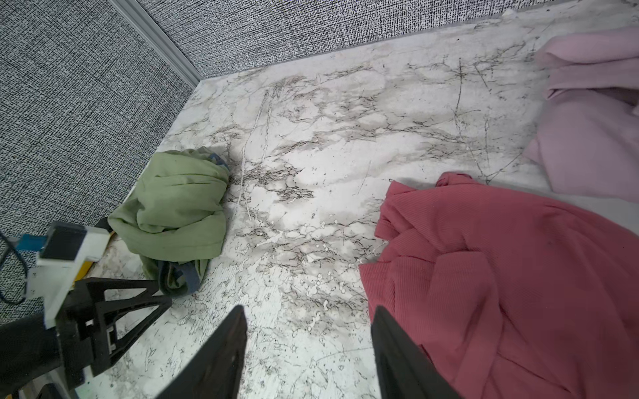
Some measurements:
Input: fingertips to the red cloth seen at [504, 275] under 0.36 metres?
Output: Yes
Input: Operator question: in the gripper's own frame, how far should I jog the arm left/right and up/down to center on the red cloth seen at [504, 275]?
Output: Right: 0.152 metres, then down: 0.044 metres
